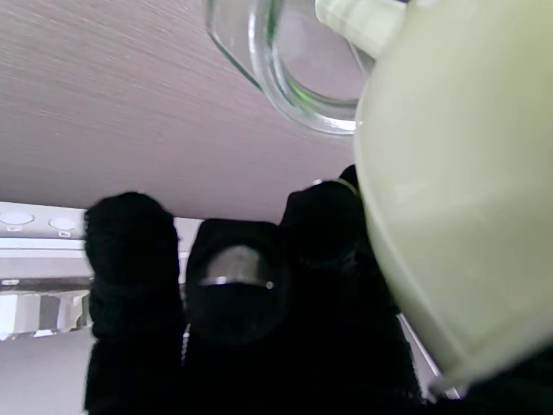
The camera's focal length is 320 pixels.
Query: Depth estimate for the spot at (60, 162), please. [centimeters] Answer in JSON.
Result: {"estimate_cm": 29.7}
Query: How far is the spot at (263, 119) from where the picture was taken? [centimeters] Answer in JSON.
Result: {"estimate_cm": 31.3}
Query: camera to the spot at (94, 186) distance pls
[centimeters] Answer in JSON.
Result: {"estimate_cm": 34.2}
Query: Depth-wise, the spot at (191, 146) or the spot at (10, 91): which comes first? Answer in JSON.
Result: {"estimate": "spot at (10, 91)"}
Query: How far is the spot at (263, 119) away from the spot at (94, 186)? [centimeters] Answer in JSON.
Result: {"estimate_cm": 20.0}
Query: The spot at (286, 148) — depth? [centimeters] Answer in JSON.
Result: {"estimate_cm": 36.7}
